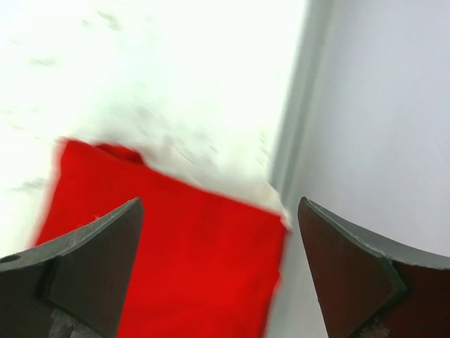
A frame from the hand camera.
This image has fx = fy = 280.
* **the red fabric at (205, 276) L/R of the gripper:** Left
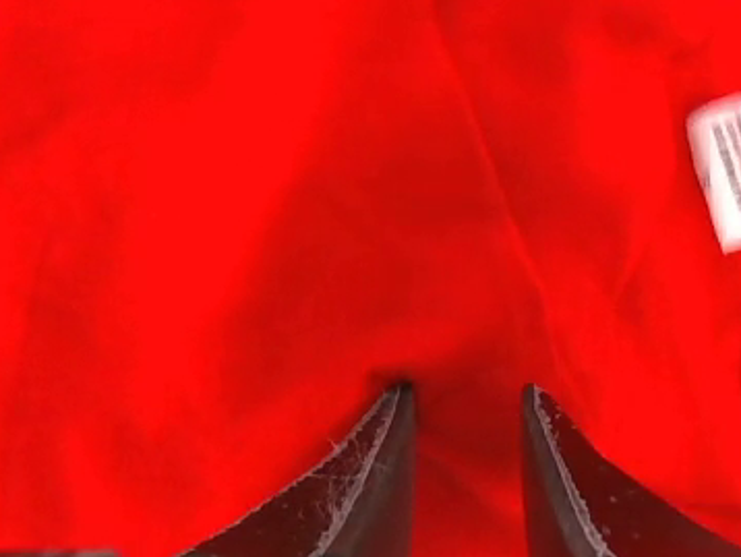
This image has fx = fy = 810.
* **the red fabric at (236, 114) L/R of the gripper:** Left
